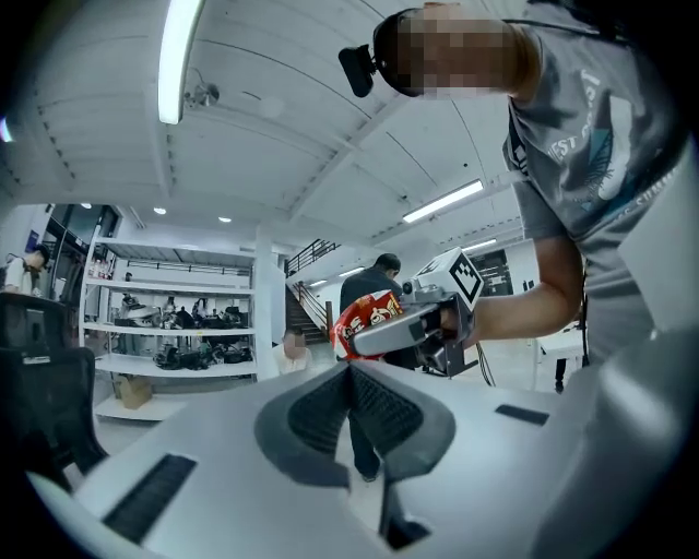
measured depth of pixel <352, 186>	2.17 m
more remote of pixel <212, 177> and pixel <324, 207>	Pixel <324, 207>
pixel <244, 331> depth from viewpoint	1.47 m
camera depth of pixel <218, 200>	1.92 m
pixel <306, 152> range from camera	1.57 m
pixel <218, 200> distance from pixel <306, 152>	1.51 m
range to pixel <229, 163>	1.47 m
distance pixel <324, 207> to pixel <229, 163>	1.55 m
